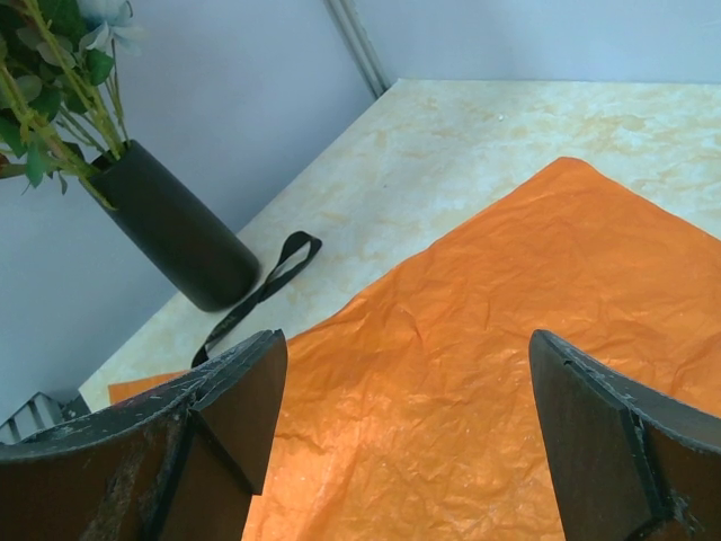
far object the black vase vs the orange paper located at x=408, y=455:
black vase
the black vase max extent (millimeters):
218
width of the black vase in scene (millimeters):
85
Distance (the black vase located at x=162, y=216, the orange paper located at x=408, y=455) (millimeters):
373
